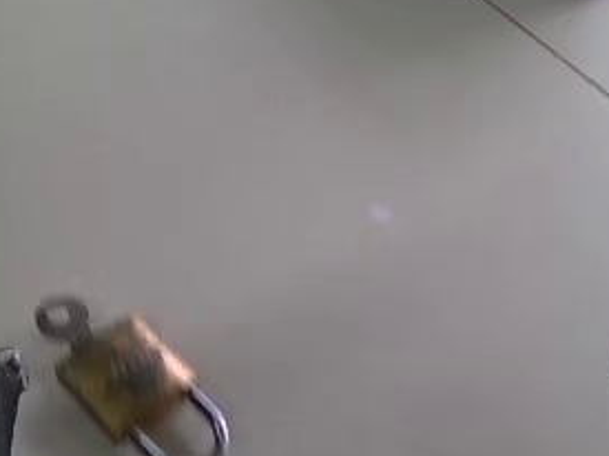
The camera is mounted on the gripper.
1. Give a pixel on a key, and its distance along the optical axis in mm.
<65, 326>, 199 mm
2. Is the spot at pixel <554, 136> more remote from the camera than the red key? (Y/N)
This image doesn't seem to have a red key in it.
3. please estimate depth for the spot at pixel <253, 434>
A rough figure will do.
185 mm
